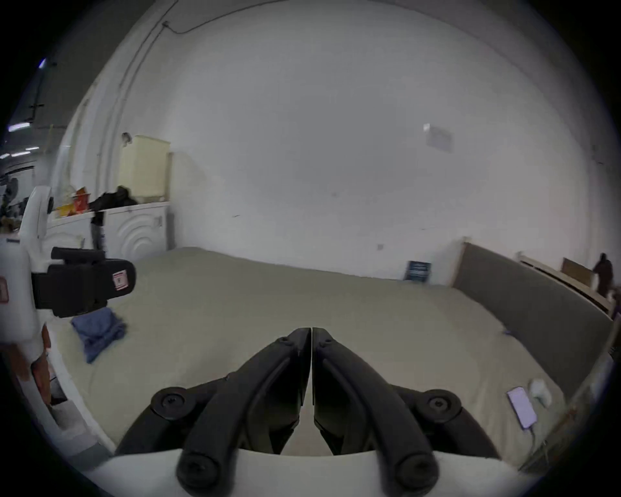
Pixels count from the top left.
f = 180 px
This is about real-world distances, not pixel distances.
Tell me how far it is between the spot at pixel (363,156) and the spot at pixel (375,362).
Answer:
~1.043 metres
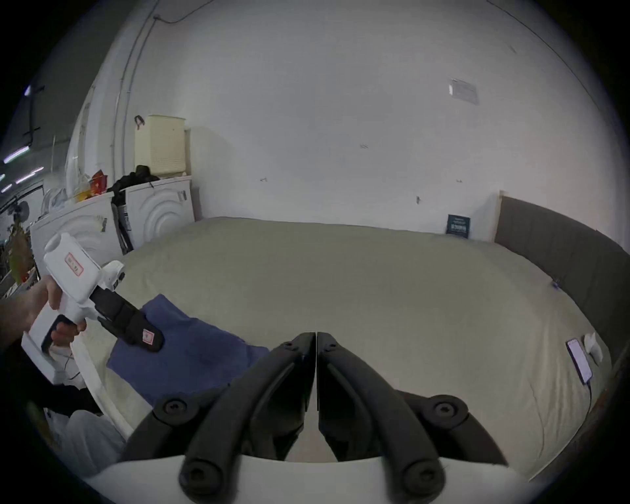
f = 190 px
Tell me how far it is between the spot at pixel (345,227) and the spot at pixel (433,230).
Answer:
~0.578 metres
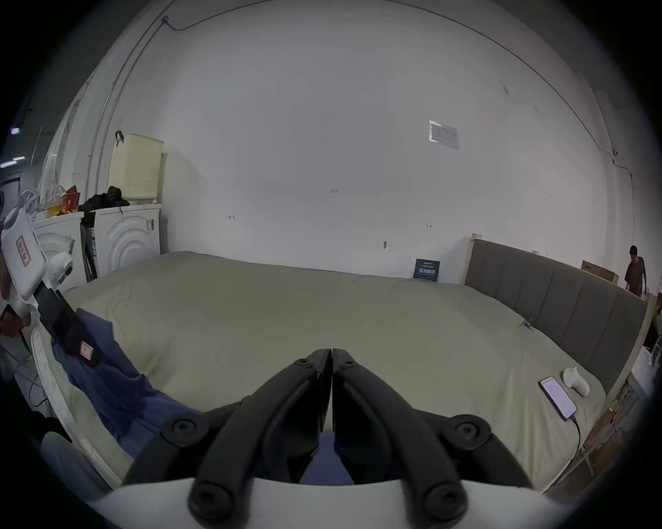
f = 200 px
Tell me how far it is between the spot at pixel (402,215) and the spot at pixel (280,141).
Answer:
~0.861 metres
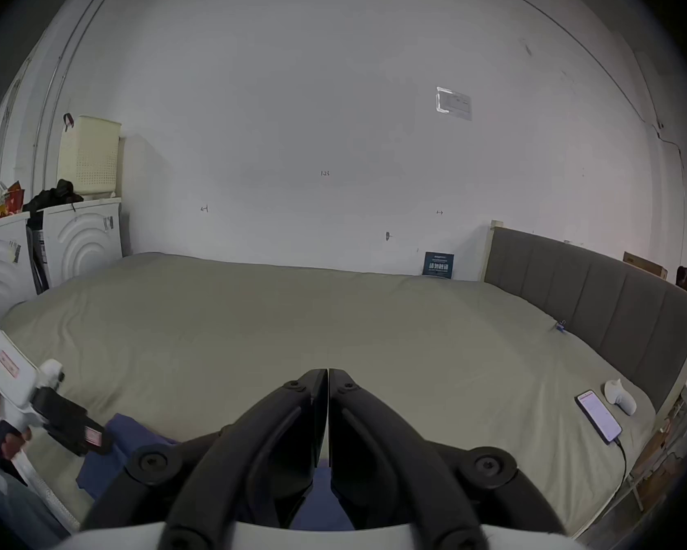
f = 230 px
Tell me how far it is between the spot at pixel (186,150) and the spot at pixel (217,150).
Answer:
~0.206 metres
